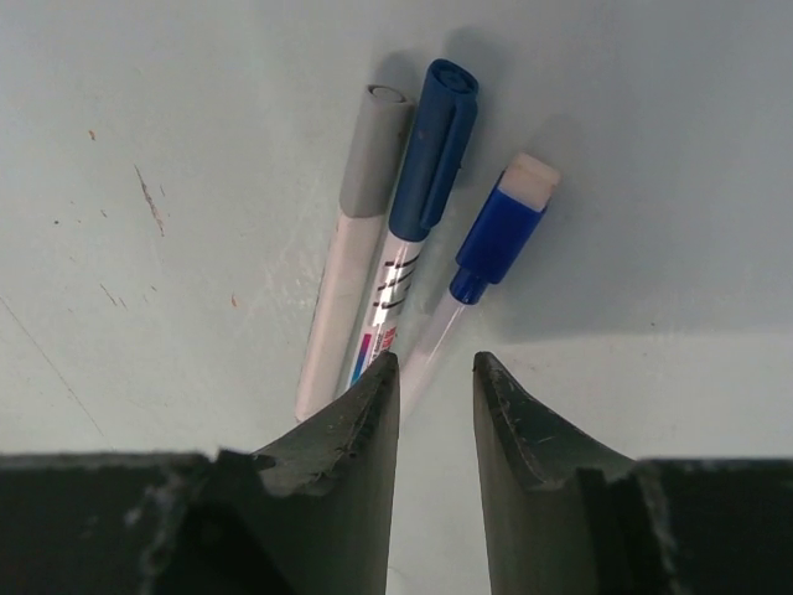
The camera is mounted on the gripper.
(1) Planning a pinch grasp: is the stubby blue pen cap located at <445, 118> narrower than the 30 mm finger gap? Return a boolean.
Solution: True
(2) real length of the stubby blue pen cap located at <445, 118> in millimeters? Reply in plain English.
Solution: Physically, the stubby blue pen cap located at <445, 118> is about 41 mm in length.
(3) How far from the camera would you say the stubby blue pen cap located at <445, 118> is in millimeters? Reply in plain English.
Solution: The stubby blue pen cap located at <445, 118> sits 114 mm from the camera.
